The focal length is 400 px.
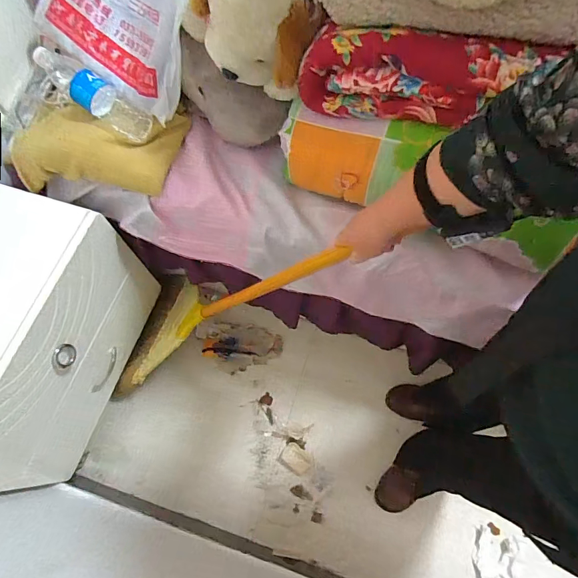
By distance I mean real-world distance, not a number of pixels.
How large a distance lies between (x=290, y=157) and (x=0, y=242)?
0.602 m

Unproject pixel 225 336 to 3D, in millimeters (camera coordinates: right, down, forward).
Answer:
(-176, 131, 1104)

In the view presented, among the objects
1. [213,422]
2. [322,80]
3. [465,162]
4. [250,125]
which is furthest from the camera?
[213,422]

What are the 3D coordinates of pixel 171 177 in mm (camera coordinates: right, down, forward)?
(-218, -207, 737)

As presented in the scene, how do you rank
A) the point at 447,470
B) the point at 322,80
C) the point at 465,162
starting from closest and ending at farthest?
the point at 465,162, the point at 322,80, the point at 447,470

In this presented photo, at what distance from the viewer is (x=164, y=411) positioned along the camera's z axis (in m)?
1.056

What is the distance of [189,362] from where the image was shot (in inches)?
42.82

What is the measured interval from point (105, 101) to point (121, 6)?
18.9cm

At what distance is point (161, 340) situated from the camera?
0.984 m

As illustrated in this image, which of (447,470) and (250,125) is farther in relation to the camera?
(447,470)

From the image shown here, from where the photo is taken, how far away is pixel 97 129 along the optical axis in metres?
0.713

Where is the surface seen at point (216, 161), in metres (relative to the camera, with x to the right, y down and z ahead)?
(-0.137, -0.242, 0.749)

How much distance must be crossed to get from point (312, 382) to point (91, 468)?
59.5 cm

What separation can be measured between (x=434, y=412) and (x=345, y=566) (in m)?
0.413

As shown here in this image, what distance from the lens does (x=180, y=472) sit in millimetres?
1001

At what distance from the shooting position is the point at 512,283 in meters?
0.658

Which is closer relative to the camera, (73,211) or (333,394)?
(73,211)

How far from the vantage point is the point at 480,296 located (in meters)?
0.683

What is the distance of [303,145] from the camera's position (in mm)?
664

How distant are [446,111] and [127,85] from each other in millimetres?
570

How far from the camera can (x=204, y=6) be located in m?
0.558

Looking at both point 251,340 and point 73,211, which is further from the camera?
point 251,340

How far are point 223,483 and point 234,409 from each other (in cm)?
17.9
